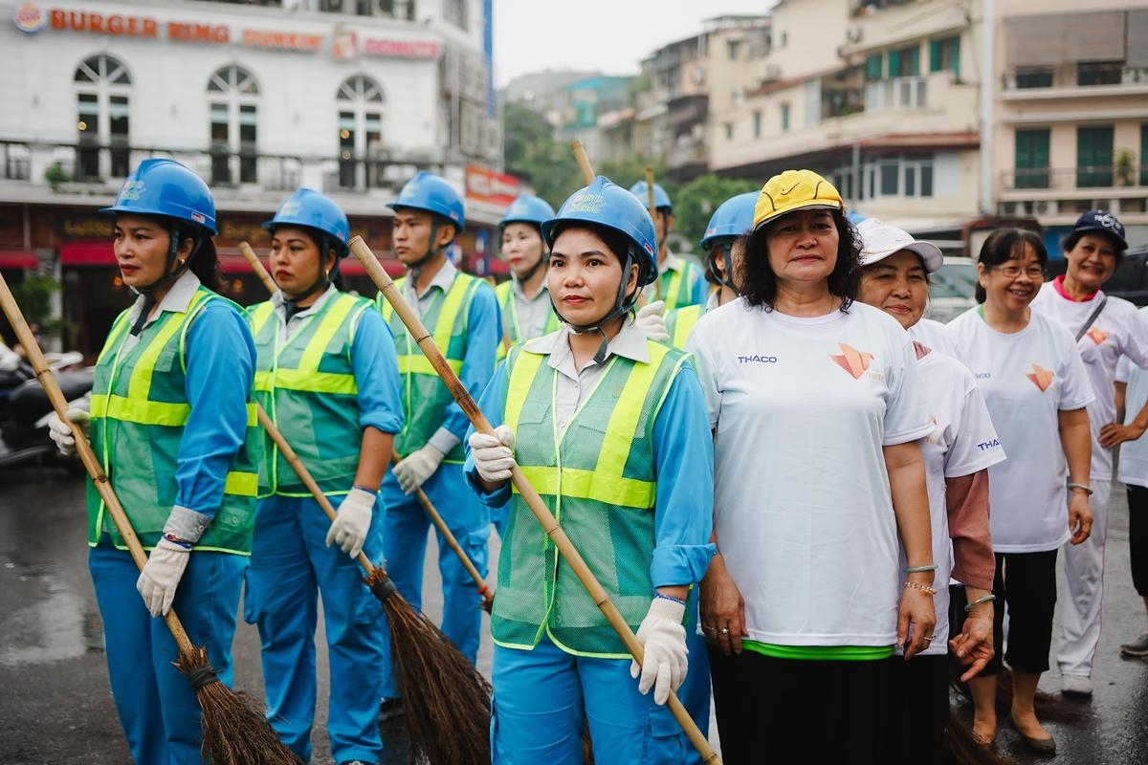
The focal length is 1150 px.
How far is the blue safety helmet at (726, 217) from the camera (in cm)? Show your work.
Endpoints: (701, 246), (759, 192)
Actual span: about 36.5 cm
Apparent span = sqrt((759 - 701)^2 + (246 - 192)^2) = 79 px
Distance = focal length * actual span / apparent span = 1150 * 36.5 / 79 = 531.3 cm
